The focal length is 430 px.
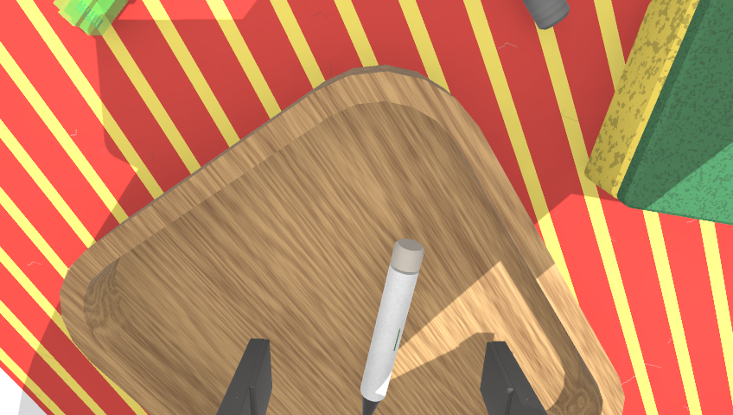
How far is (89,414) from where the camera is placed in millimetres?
193

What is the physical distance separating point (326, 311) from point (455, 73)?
0.098 metres

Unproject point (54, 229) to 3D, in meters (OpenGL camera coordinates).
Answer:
(-0.114, -0.008, -0.157)

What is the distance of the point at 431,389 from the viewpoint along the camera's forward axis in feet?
0.589

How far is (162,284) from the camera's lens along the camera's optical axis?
16.2 centimetres

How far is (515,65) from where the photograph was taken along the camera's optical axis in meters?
0.132

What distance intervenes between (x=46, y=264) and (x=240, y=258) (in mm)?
76

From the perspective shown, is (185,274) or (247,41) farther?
(185,274)

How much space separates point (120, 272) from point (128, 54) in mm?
79

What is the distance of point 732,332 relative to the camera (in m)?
0.169

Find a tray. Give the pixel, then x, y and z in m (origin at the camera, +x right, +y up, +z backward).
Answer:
[331, 265], at (-0.013, -0.021, -0.157)

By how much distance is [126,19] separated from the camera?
5.09 inches

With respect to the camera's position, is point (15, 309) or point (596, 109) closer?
point (596, 109)

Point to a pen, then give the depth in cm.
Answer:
(391, 322), 15.4 cm

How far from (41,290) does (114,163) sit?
65 mm

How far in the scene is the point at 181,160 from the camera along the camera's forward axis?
0.146 meters

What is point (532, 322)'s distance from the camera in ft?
0.543

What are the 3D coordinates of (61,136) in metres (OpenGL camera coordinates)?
(-0.102, 0.024, -0.144)
